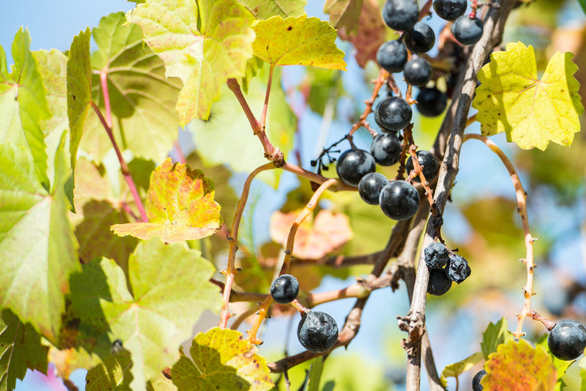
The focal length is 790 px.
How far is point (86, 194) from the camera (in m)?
0.399
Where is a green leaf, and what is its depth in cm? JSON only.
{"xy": [31, 101], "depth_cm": 30.1}
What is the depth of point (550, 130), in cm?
32.7
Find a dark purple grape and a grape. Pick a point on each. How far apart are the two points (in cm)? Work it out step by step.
Dark purple grape: at (567, 339), depth: about 29.0 cm
Grape: at (318, 332), depth: about 29.7 cm
Offset across the image: about 9.2 cm
Depth offset = 29.7 - 29.0 = 0.7 cm
Straight-line distance = sqrt(offset across the image^2 + depth offset^2) = sqrt(9.2^2 + 0.7^2) = 9.2 cm
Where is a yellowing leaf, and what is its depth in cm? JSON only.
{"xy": [197, 44], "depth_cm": 30.7}
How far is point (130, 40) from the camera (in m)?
0.385
